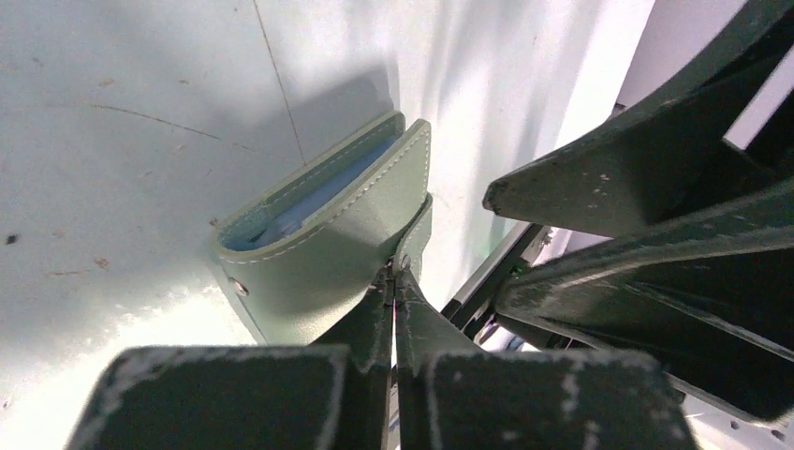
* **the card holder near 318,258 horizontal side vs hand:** left
